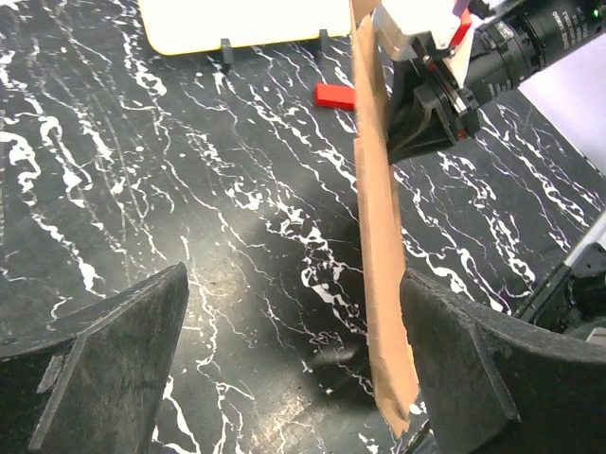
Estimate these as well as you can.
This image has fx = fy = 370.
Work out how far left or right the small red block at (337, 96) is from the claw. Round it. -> right by 6 centimeters
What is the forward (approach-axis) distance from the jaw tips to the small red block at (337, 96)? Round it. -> approx. 39 centimeters
